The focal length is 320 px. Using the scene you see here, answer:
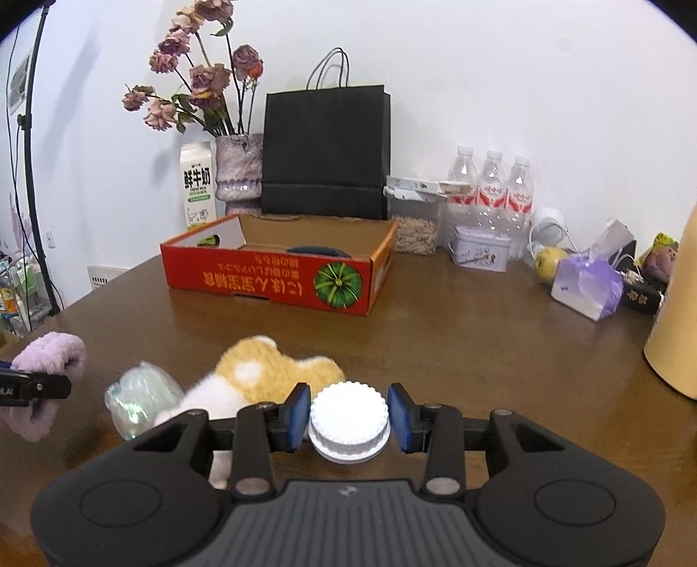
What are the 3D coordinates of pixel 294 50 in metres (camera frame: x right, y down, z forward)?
(-0.126, -0.611, 0.557)

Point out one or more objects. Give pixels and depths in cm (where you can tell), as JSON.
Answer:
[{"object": "tan container", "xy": [680, 314]}, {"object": "tin", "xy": [479, 249], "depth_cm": 54.8}, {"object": "purple tissue pack", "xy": [588, 284], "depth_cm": 39.8}, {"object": "headband", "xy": [48, 358]}, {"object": "white ribbed cap", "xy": [349, 419], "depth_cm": 13.0}]

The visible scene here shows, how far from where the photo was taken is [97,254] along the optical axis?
100.5 centimetres

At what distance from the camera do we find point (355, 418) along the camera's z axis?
13.0 cm

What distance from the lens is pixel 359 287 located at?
0.374 m

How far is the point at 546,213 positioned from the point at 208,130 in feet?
2.414

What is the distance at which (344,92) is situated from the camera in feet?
1.627

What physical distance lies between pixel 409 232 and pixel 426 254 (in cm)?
5.6

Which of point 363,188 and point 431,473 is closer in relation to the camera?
point 431,473

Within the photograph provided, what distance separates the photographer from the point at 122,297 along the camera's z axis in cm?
43.2

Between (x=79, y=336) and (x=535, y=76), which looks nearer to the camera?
(x=79, y=336)

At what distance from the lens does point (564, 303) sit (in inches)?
17.30

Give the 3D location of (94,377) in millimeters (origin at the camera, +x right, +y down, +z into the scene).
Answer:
(-270, 67, 260)

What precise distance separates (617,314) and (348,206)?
540mm

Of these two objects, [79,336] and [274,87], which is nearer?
[79,336]

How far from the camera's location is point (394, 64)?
534mm

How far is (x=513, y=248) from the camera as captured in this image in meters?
0.615

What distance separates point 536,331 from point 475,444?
347 millimetres
